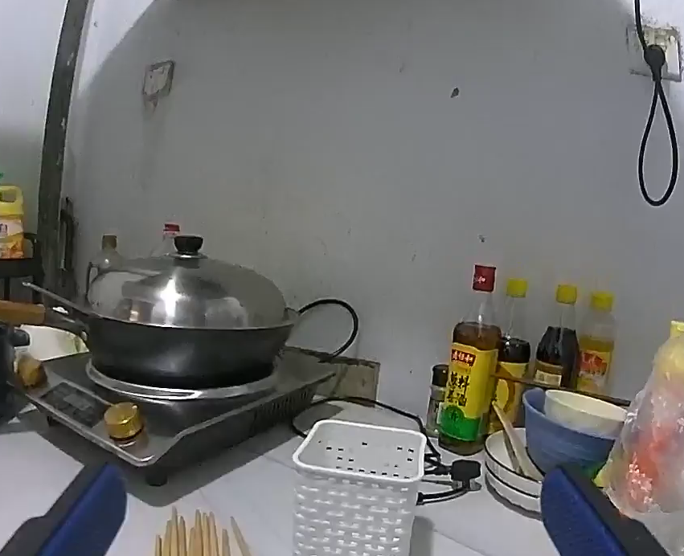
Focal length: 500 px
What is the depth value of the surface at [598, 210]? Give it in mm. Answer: 671 mm
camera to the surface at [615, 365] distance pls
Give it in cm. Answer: 66.4 cm
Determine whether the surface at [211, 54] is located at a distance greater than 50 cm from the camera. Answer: yes
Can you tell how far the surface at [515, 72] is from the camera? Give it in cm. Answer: 71.6 cm
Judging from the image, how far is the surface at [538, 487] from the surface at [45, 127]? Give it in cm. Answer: 131.3 cm
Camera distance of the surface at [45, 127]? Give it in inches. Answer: 42.3 in
